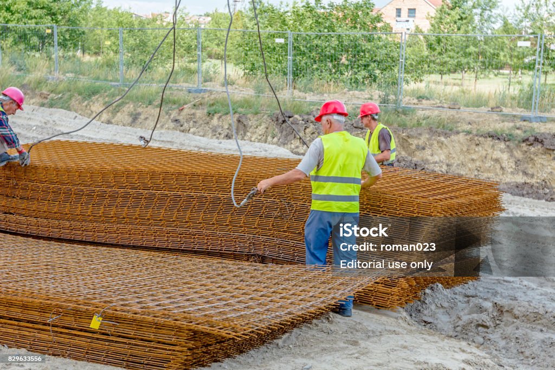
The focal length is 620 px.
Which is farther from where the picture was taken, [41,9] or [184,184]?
[41,9]

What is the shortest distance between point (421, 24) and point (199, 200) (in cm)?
6291

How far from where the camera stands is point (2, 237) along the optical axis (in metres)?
7.77

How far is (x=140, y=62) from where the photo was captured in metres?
22.8

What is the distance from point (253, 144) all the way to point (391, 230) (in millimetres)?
9983

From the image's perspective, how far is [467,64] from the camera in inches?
669

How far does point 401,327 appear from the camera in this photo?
6.03 m

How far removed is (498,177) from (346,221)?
916 cm

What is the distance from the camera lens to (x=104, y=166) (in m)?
7.79

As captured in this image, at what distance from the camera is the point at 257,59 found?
21.2 meters

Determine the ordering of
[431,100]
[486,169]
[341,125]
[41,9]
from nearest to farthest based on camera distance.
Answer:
[341,125], [486,169], [431,100], [41,9]

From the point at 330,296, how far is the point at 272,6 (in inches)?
801

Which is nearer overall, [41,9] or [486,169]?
[486,169]

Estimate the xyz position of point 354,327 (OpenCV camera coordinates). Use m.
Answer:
(0.73, 1.36, 5.91)

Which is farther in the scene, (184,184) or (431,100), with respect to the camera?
(431,100)

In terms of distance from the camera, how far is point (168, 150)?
941 cm

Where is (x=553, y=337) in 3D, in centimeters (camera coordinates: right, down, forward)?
(261, 143, 586)

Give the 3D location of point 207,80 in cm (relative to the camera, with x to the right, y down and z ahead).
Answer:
(-232, -345, 2055)

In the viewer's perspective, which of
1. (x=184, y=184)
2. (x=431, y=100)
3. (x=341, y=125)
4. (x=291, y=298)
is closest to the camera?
(x=291, y=298)

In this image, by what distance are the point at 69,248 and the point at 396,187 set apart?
3881 millimetres

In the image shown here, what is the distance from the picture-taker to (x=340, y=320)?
19.8ft

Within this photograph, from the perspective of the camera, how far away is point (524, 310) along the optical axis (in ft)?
20.7

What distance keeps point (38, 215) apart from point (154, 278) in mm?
2919
